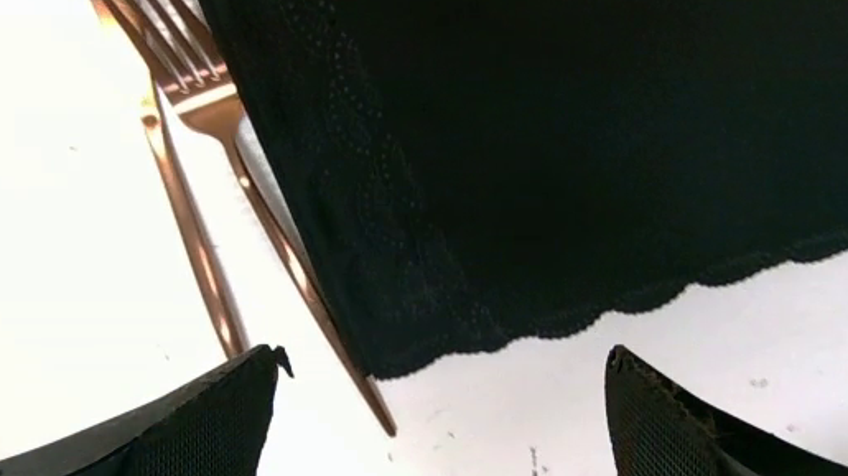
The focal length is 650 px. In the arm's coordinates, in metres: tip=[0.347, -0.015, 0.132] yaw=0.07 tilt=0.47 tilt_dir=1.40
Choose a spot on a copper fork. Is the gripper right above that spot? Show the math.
Copper fork: pixel (183, 56)
Spot straight below the gripper: (414, 206)
Error right in the picture: about -0.078 m
Error up in the picture: about 0.056 m
Picture right, in the arm's axes = (cos(yaw), sin(yaw)) = (cos(0.07), sin(0.07)) = (0.998, 0.070)
Picture up, in the arm's axes = (-sin(yaw), cos(yaw)) = (-0.070, 0.998)
Move = error right * picture right + error up * picture up = -0.078 * (0.998, 0.070) + 0.056 * (-0.070, 0.998) = (-0.082, 0.050) m
Goal = tip + move = (0.347, -0.015) + (-0.082, 0.050) = (0.265, 0.035) m
Length of the move = sqrt((-0.082)^2 + 0.050^2) = 0.096 m
Lined up (within 0.02 m)? 0.096 >= 0.02, so no
